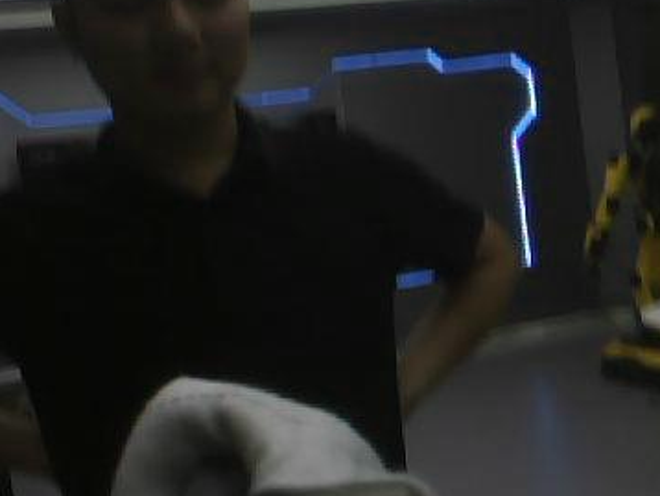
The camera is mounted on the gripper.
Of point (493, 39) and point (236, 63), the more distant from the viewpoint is point (493, 39).
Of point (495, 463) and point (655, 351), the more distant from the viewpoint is point (655, 351).
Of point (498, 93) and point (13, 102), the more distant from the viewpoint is point (498, 93).
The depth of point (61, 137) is 4.97 m.
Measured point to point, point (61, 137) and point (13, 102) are 0.31 m apart.
